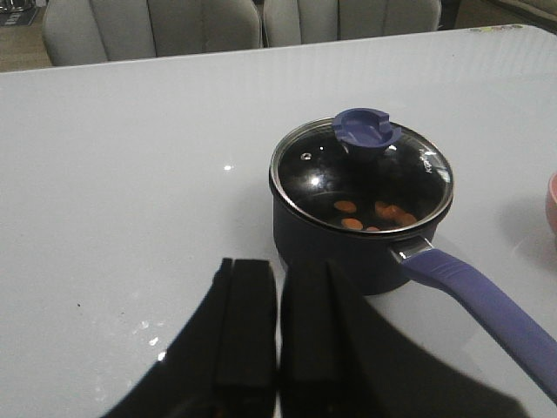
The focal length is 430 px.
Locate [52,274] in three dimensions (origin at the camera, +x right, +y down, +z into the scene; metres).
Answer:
(-0.223, 0.084, 0.424)

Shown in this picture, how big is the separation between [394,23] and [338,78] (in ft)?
1.655

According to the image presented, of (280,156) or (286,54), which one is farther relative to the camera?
(286,54)

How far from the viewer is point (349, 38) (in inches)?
47.97

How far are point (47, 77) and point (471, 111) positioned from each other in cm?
73.1

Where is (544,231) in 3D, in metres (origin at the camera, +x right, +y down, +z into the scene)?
(0.294, 0.046, 0.478)

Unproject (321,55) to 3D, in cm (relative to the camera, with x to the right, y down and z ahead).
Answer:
(8.6, -27.4, 87.2)

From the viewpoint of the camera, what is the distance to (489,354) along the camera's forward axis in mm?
359

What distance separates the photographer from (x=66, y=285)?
414mm

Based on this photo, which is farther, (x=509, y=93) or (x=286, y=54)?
(x=286, y=54)

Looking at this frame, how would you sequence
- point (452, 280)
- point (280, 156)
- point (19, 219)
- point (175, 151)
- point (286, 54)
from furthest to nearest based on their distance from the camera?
point (286, 54) → point (175, 151) → point (19, 219) → point (280, 156) → point (452, 280)

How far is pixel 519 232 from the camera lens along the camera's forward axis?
0.476m

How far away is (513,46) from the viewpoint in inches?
36.16

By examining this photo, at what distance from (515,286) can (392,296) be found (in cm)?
12.4

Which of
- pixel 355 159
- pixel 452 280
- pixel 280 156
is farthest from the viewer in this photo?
pixel 280 156

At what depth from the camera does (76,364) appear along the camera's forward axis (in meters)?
0.352

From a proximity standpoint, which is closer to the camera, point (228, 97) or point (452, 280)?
point (452, 280)

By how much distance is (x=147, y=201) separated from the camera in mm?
512

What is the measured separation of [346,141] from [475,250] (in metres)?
0.206

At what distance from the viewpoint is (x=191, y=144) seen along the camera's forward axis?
2.003ft

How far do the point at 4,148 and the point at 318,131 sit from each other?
44.5 cm

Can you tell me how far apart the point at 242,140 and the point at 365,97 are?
24.4 centimetres

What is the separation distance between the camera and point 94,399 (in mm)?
330
